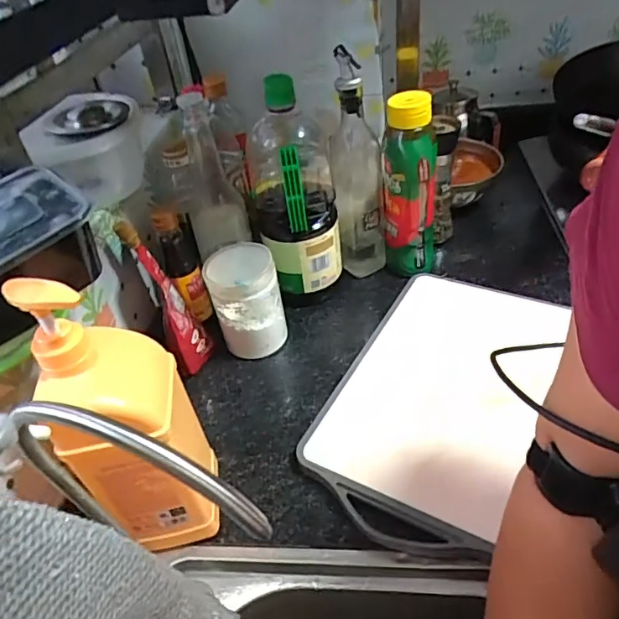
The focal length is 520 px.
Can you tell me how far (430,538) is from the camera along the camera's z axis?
459 millimetres

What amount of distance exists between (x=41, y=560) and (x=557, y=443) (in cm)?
29.1

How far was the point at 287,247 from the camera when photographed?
667 mm

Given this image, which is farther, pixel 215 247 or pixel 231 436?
pixel 215 247

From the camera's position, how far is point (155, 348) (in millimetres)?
434

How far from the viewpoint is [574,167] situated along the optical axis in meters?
0.770

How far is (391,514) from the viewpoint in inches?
18.86

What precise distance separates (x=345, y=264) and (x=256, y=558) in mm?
436

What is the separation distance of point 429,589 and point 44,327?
379mm

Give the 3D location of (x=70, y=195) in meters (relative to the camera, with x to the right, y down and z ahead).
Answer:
(-0.187, -0.089, 0.414)

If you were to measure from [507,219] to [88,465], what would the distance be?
72.8cm

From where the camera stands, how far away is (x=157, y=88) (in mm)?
780

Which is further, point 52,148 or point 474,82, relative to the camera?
point 474,82

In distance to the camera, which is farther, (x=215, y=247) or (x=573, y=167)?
(x=573, y=167)

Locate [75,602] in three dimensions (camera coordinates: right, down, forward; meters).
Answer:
(-0.067, 0.084, 0.151)

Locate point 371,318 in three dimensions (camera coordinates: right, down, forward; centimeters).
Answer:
(8.5, 1.2, 69.8)

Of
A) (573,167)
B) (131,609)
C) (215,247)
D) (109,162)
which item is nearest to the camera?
(131,609)

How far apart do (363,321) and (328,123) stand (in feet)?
1.049

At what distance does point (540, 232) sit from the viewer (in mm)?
788

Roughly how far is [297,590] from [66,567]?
0.371 meters

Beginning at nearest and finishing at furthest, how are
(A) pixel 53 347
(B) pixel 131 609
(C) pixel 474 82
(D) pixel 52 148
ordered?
(B) pixel 131 609 → (A) pixel 53 347 → (D) pixel 52 148 → (C) pixel 474 82

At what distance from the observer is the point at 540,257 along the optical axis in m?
0.750

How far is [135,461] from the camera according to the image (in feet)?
1.316
